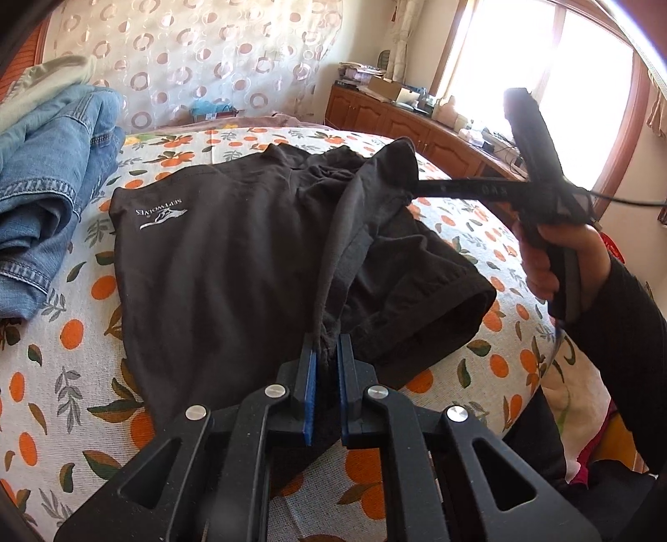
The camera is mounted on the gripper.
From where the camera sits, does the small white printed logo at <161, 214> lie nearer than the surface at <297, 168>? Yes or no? Yes
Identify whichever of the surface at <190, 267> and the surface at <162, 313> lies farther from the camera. I think the surface at <190, 267>.
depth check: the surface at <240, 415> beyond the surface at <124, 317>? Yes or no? No
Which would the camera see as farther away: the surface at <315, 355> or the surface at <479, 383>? The surface at <479, 383>, I'd say.
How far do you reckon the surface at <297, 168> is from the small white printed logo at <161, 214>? Straight line: 14.7 centimeters.
